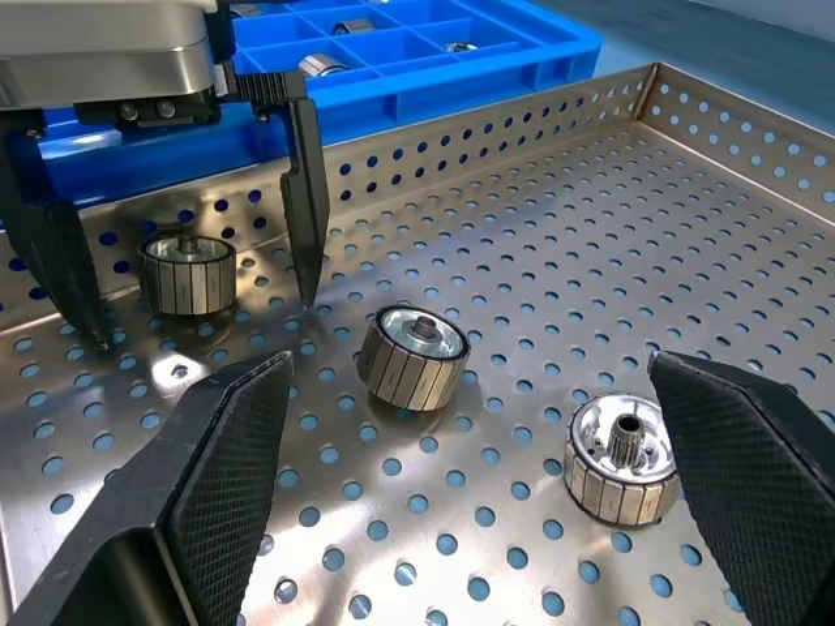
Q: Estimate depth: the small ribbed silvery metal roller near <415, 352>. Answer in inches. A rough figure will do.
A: About 7 in.
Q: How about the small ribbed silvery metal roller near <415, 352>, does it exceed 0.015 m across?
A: Yes.
